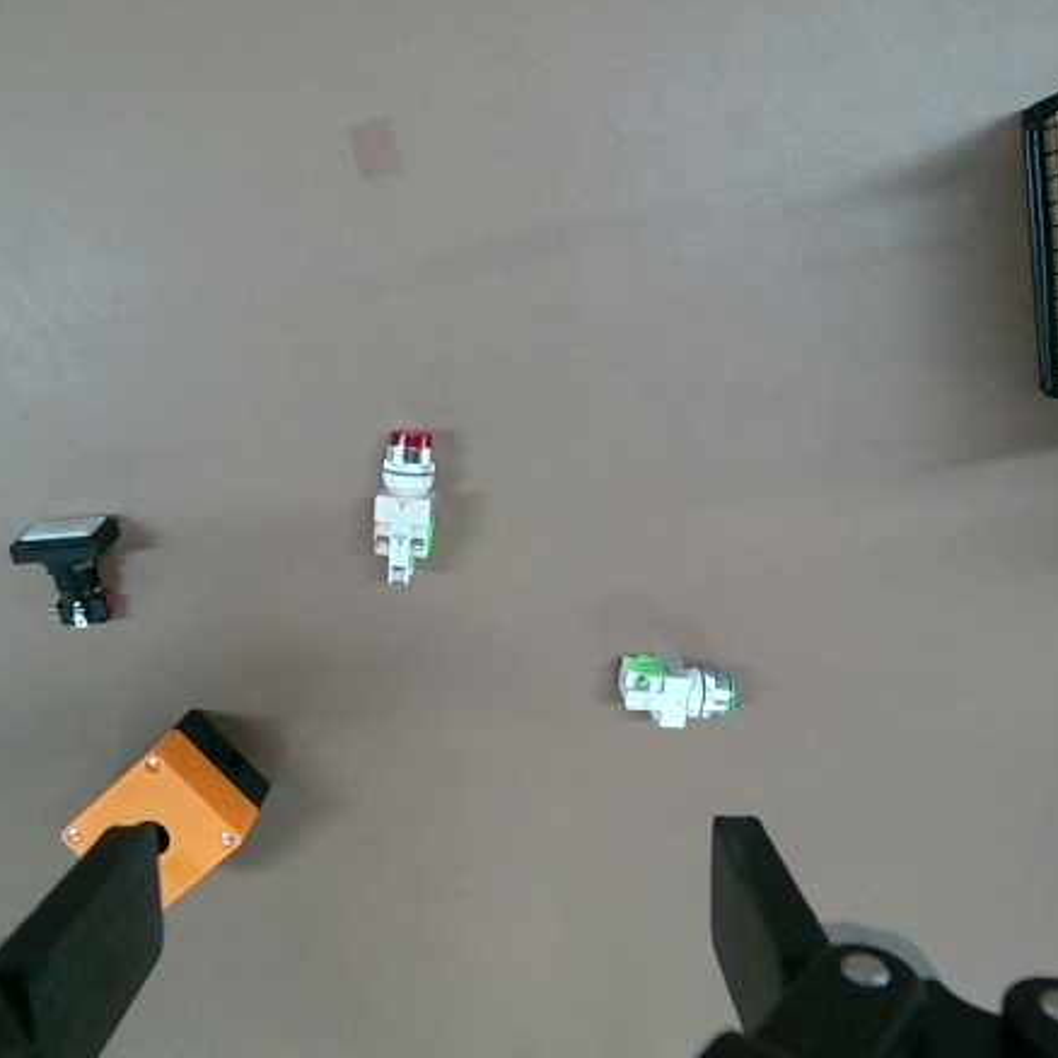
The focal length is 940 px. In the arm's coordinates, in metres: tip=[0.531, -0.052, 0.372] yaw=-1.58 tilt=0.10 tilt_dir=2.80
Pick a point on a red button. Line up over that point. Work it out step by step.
Red button: at (404, 506)
Spot straight below the gripper: (504, 476)
Offset right in the picture: about -0.054 m
Offset up in the picture: about -0.009 m
Picture right, in the arm's axes = (cos(yaw), sin(yaw)) = (cos(-1.58), sin(-1.58)) = (-0.009, -1.000)
Picture up, in the arm's axes = (-sin(yaw), cos(yaw)) = (1.000, -0.009)
Move = offset right * picture right + offset up * picture up = -0.054 * (-0.009, -1.000) + (-0.009) * (1.000, -0.009) = (-0.009, 0.054) m
Target = tip + move = (0.531, -0.052) + (-0.009, 0.054) = (0.522, 0.002) m
Length of the move = sqrt((-0.009)^2 + 0.054^2) = 0.055 m
Already lined up (within 0.02 m)? 0.055 >= 0.02, so no
